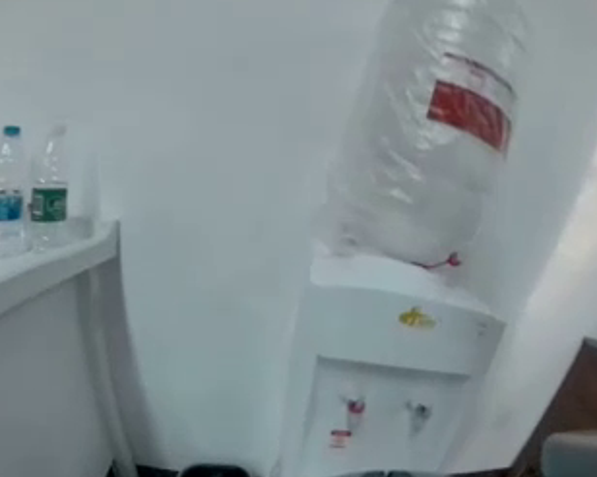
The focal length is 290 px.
The camera sees the spot at pixel (251, 400) at a depth of sixty-five centimetres.
Of the spot at pixel (493, 470) and the spot at pixel (448, 398), the one sitting further away is the spot at pixel (493, 470).
Seen from the camera, the spot at pixel (532, 258) lies at a depth of sixty-three centimetres.
The distance of the spot at pixel (570, 348) from the spot at pixel (169, 446) is about one hundred thirty-two centimetres.
Relative to the camera, the spot at pixel (570, 348) sits at a depth of sixty-seven centimetres.
The spot at pixel (212, 342) sits sixty-three centimetres from the camera.
The spot at pixel (169, 446) is at a depth of sixty-seven centimetres.
